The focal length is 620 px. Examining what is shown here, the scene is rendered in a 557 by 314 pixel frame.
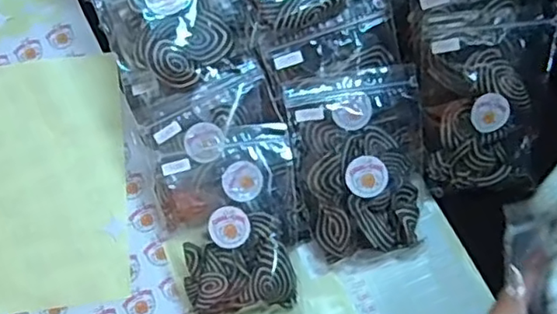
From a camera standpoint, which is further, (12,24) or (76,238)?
(12,24)

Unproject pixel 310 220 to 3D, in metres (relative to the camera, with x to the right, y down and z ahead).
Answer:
(0.024, 0.047, 0.461)

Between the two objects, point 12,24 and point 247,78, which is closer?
point 247,78

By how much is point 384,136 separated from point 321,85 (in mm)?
60

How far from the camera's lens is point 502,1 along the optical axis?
1.464 feet

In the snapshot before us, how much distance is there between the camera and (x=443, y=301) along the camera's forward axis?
0.46 m

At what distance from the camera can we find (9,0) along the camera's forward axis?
54.8 cm

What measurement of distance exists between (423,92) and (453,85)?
0.02 meters

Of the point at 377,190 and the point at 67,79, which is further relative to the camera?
the point at 67,79

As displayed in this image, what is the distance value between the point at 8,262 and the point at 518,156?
0.40m

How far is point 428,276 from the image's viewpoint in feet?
1.53

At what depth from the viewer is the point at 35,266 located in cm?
47.3

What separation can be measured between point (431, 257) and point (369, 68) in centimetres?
14.9

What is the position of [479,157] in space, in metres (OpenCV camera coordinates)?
(0.151, 0.000, 0.470)

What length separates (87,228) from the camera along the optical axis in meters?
0.48

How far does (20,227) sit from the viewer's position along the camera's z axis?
1.587 ft

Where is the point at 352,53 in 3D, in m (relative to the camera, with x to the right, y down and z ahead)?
(0.054, -0.076, 0.450)

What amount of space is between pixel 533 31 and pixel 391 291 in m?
0.21

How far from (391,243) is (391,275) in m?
0.03

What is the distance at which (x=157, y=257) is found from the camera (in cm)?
47.4

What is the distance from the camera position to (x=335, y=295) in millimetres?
463
